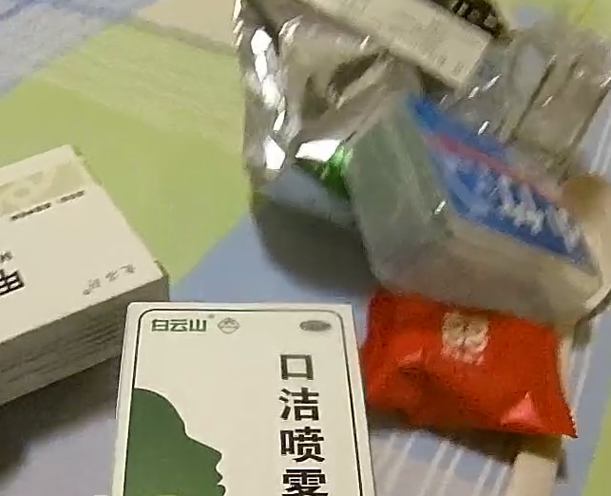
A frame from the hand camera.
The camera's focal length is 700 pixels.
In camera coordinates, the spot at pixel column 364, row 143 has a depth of 21.4 centimeters.
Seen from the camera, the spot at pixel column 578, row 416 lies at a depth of 21.1 centimeters.
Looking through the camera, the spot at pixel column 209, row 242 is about 25.3 centimeters away.
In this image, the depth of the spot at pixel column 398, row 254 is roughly 19.2 centimeters.
